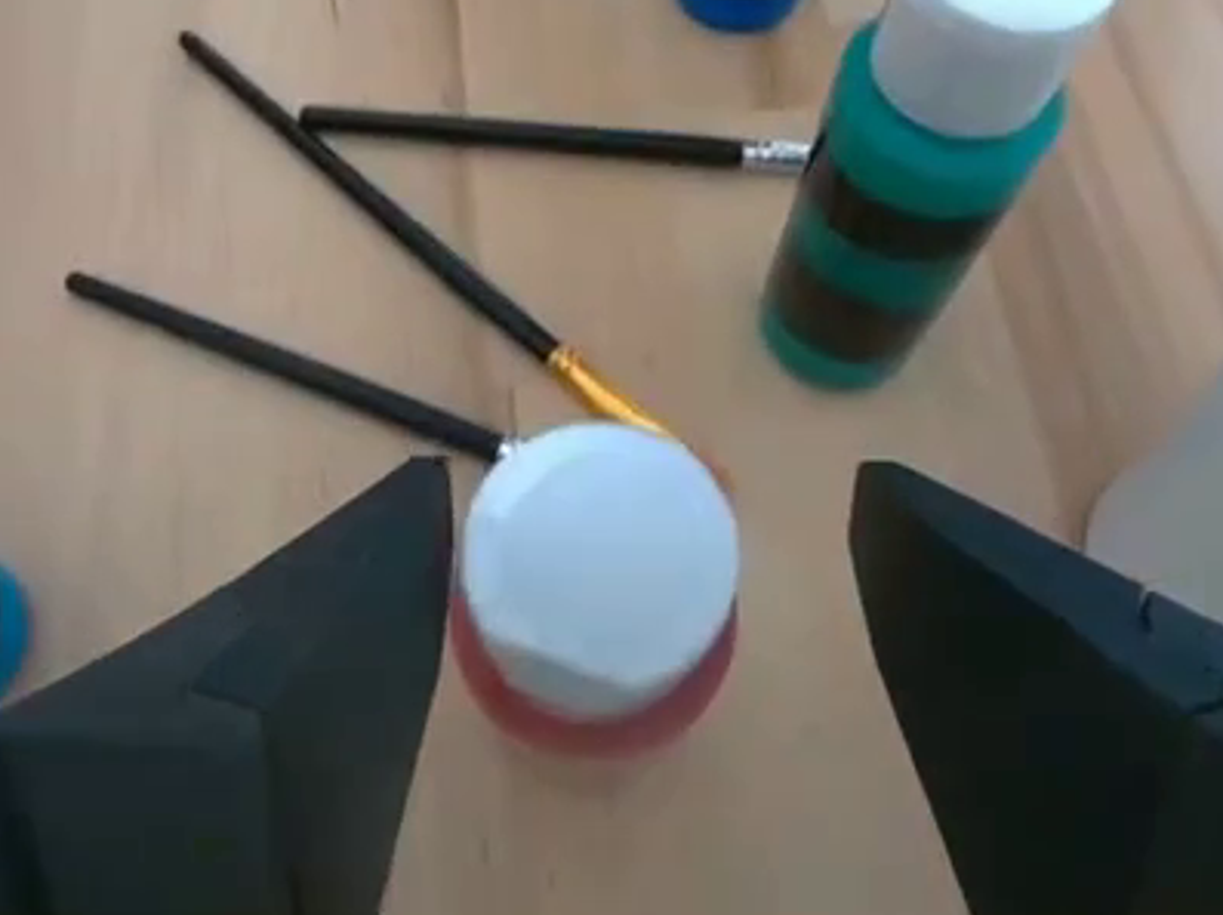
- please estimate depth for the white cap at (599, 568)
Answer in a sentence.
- Its depth is about 9 cm.
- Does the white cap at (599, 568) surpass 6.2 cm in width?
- no
